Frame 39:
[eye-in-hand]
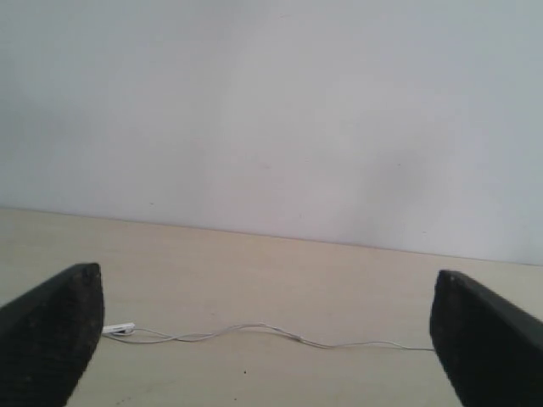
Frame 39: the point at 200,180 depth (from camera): 689 mm
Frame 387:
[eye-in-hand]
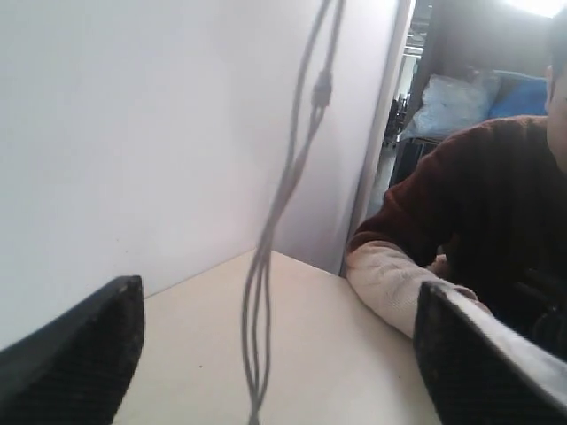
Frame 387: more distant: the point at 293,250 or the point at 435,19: The point at 435,19
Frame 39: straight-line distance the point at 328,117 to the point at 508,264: 476 mm
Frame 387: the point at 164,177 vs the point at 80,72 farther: The point at 164,177
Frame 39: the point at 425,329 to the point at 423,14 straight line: 461 mm
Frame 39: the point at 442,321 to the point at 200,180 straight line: 590 mm
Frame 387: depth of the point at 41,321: 472 mm
